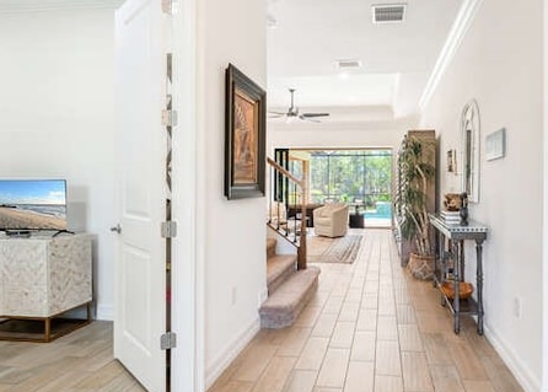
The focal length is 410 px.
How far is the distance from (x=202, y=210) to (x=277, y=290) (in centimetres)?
187

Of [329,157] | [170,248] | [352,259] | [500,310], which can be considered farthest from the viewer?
[329,157]

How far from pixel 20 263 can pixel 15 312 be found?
37 cm

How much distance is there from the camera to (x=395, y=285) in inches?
188

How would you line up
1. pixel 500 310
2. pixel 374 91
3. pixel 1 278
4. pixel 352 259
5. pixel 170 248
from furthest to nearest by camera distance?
pixel 374 91 → pixel 352 259 → pixel 1 278 → pixel 500 310 → pixel 170 248

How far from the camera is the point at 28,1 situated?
148 inches

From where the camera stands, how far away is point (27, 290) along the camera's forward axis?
3.33 m

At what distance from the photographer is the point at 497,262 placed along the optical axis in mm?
2843

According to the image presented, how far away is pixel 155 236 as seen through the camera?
90.7 inches

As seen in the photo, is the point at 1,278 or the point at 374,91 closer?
the point at 1,278

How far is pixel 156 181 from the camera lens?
2313mm

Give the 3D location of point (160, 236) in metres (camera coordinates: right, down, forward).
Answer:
(-0.60, 0.21, 2.27)

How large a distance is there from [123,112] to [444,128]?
424 centimetres

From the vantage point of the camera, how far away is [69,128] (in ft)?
12.5

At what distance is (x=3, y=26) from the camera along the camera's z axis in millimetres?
3917

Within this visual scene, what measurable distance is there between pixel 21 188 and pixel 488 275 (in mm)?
3822

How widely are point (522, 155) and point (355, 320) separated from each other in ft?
6.52

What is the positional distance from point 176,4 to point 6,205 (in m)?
2.39

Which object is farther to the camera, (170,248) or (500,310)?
(500,310)

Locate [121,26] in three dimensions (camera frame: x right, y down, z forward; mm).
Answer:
(-996, -1122, 2803)

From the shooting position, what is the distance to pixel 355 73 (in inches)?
229

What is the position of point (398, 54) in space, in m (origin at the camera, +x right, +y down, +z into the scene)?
(1.57, -1.77, 4.95)

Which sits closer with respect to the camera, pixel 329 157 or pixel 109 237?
pixel 109 237
